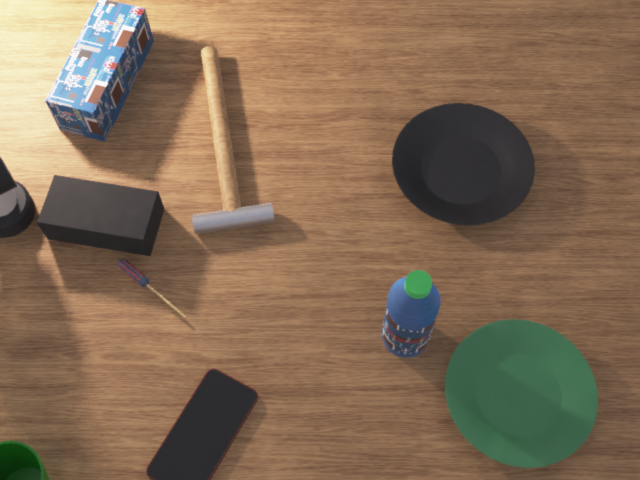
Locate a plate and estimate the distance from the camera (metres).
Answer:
(463, 164), 1.229 metres

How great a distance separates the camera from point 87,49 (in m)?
1.234

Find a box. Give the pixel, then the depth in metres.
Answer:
(101, 215), 1.142 metres

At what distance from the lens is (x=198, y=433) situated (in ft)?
3.471

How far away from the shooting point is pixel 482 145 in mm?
1243

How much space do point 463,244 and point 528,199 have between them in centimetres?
11.9

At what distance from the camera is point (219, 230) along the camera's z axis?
1180 millimetres

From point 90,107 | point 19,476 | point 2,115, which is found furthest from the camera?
point 2,115

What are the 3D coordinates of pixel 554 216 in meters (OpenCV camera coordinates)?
(0.326, -0.033, 1.197)

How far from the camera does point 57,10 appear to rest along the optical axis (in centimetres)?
136.1

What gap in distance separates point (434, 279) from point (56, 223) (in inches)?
20.01

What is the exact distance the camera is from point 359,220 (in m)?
1.195

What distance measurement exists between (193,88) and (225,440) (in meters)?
0.536

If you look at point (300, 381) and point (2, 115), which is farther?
point (2, 115)

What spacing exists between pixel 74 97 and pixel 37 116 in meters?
0.109

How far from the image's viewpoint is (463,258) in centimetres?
116.9

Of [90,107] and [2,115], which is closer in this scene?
[90,107]

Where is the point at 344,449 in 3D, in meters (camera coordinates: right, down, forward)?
(0.030, 0.257, 1.057)

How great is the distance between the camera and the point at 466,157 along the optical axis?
1234mm
